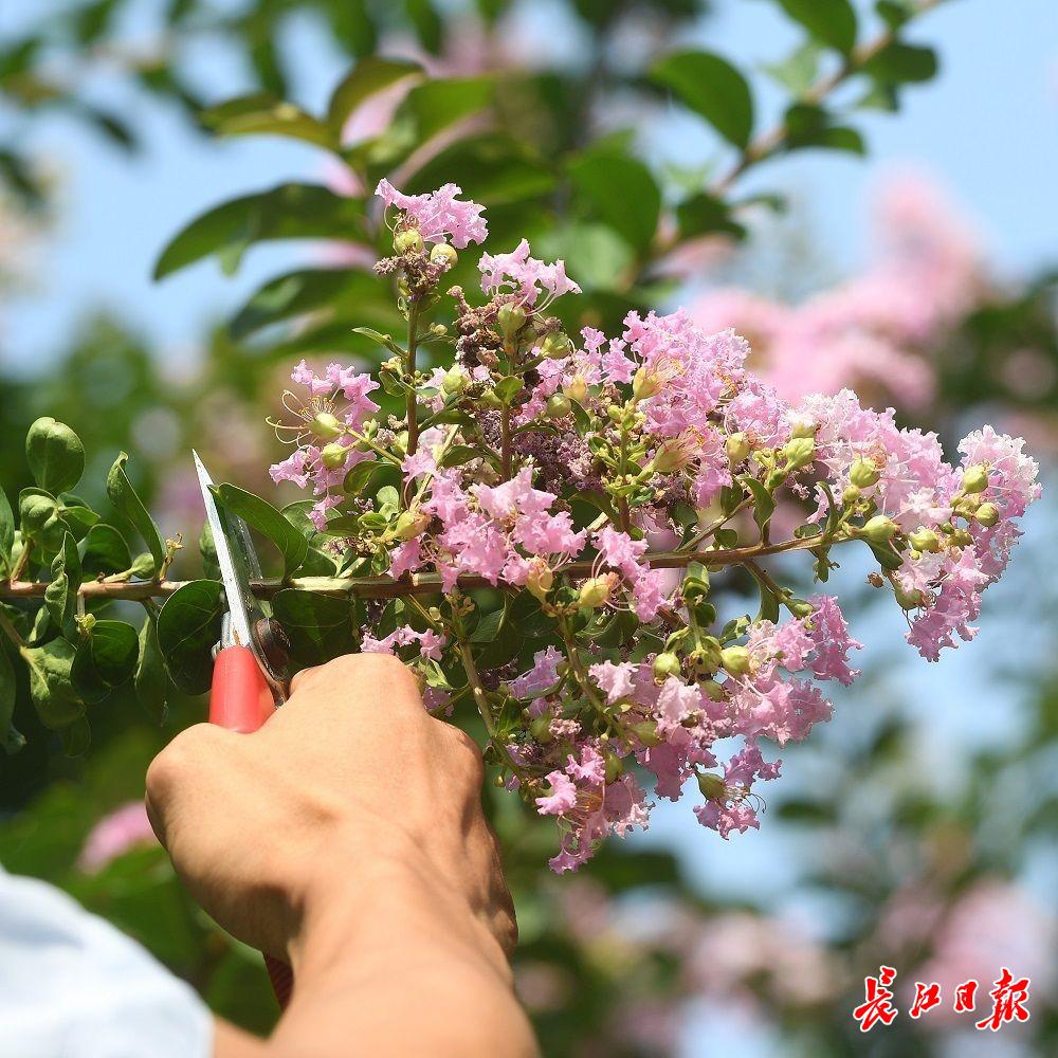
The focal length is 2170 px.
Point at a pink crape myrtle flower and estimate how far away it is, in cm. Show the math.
Pixel: (438, 214)
Edge pixels: (375, 190), (488, 233)
Size in pixels = √((488 - 375)² + (233 - 190)²) = 121 px
Real size ≈ 3.8 cm
Depth = focal length × real size / size in pixels = 2170 × 3.8 / 121 = 68.1 cm
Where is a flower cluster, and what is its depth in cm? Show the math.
Pixel: (621, 531)
Edge pixels: (288, 399), (938, 653)
Size in pixels = √((938 - 288)² + (653 - 399)²) = 698 px
Real size ≈ 21.9 cm
Depth = focal length × real size / size in pixels = 2170 × 21.9 / 698 = 68.1 cm
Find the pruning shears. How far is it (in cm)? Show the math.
Pixel: (247, 654)
Edge pixels: (196, 455), (285, 1005)
Size in pixels = √((285 - 196)² + (1005 - 455)²) = 557 px
Real size ≈ 17.7 cm
Depth = focal length × real size / size in pixels = 2170 × 17.7 / 557 = 69.0 cm
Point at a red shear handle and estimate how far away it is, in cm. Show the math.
Pixel: (248, 716)
Edge pixels: (232, 646), (283, 1008)
Size in pixels = √((283 - 232)² + (1008 - 646)²) = 366 px
Real size ≈ 11.0 cm
Depth = focal length × real size / size in pixels = 2170 × 11.0 / 366 = 65.2 cm
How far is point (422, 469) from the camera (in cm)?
66.5
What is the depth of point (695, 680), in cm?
66.5
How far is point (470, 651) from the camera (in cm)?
68.4
